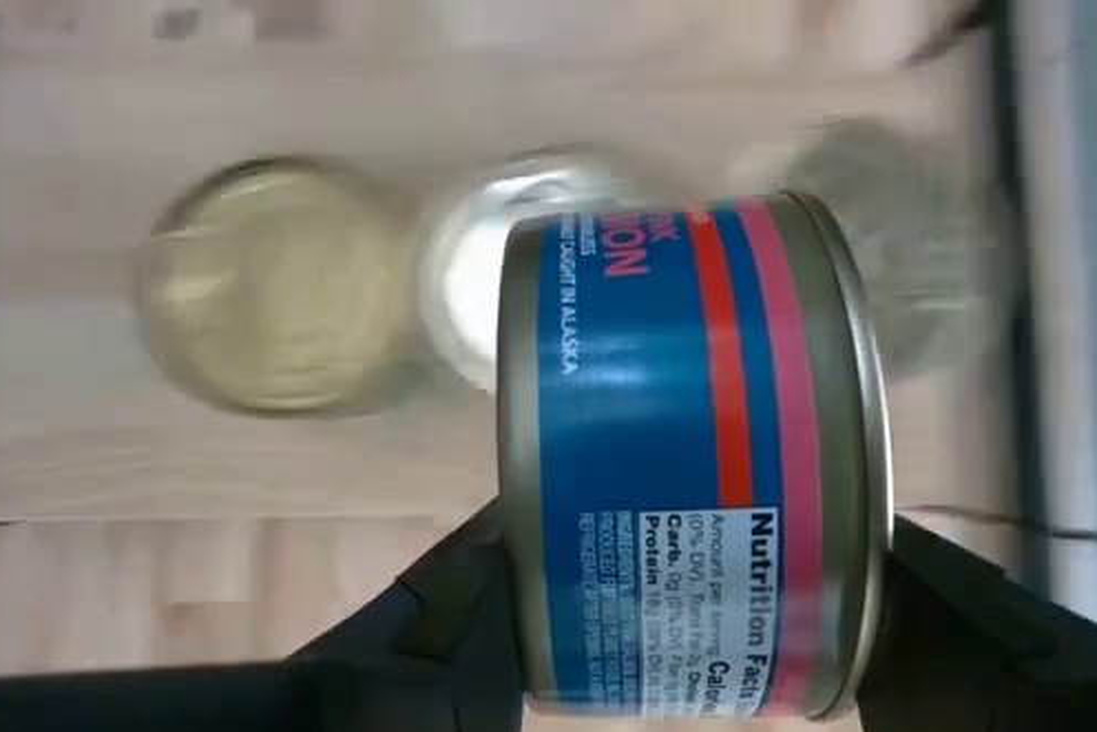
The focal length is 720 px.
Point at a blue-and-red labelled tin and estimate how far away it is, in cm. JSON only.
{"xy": [691, 452], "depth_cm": 8.1}
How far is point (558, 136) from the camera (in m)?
0.318
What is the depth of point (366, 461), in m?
0.291
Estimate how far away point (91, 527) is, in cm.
32.2
